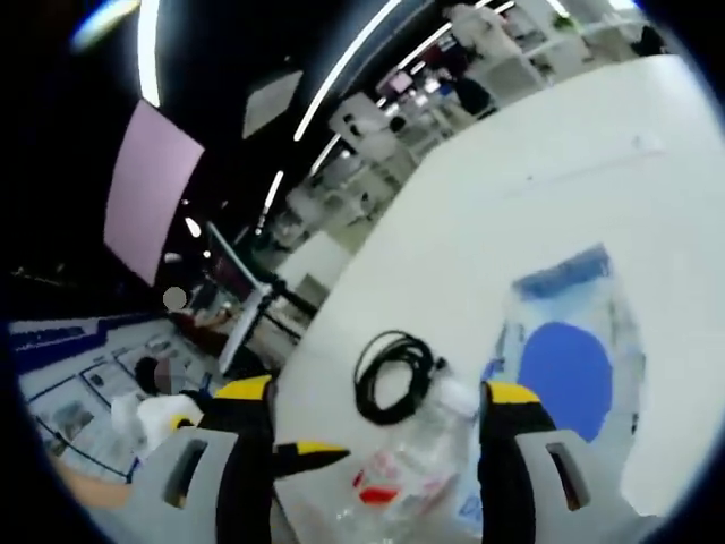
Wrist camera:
What's the distance from my viewpoint to the spot at x=391, y=428? Maybe 8.3 inches.
What distance is the spot at x=548, y=110 from the camera at? I'd say 14.4 inches.
Check if the spot at x=444, y=443 is closer to camera than the spot at x=403, y=211. Yes or no? Yes
Checking: how far is the spot at x=568, y=302 from the spot at x=432, y=105? approx 140.8 inches
From the camera's point of view, how much farther is the spot at x=432, y=105 than the spot at x=532, y=144? 92.5 inches.
